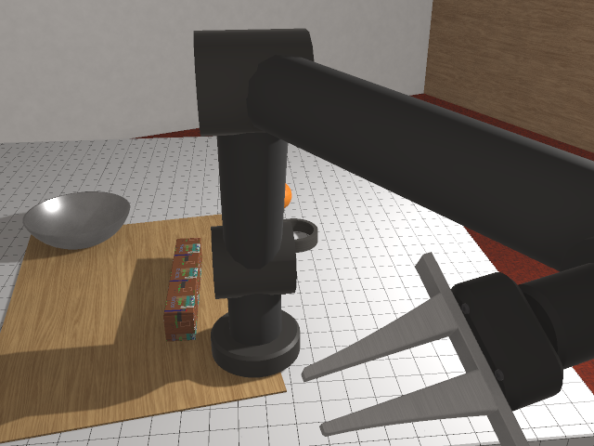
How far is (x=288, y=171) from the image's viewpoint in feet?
4.63

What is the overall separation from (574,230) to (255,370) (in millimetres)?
502

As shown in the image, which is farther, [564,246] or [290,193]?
[290,193]

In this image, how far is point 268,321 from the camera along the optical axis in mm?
758

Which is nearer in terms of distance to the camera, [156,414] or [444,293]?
[444,293]

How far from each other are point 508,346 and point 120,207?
97.3cm

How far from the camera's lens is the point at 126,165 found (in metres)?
1.44

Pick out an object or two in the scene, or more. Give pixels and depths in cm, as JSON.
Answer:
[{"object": "bowl", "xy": [77, 219], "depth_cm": 114.8}, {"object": "box", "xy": [184, 291], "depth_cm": 86.7}]

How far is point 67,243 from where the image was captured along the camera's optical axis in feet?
3.33

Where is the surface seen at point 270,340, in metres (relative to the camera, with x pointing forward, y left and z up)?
(0.775, 0.035, -0.155)

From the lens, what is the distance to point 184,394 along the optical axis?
2.424 feet

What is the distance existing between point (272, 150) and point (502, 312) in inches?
12.88

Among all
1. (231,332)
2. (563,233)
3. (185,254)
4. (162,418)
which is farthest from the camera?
(185,254)

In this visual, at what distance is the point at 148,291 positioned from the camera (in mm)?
946

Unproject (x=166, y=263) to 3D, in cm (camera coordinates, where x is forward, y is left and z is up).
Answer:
(102.3, 22.7, -7.0)

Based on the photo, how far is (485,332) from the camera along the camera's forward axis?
11.00 inches

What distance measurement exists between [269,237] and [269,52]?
23.5 centimetres

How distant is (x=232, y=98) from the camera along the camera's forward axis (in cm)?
49.6
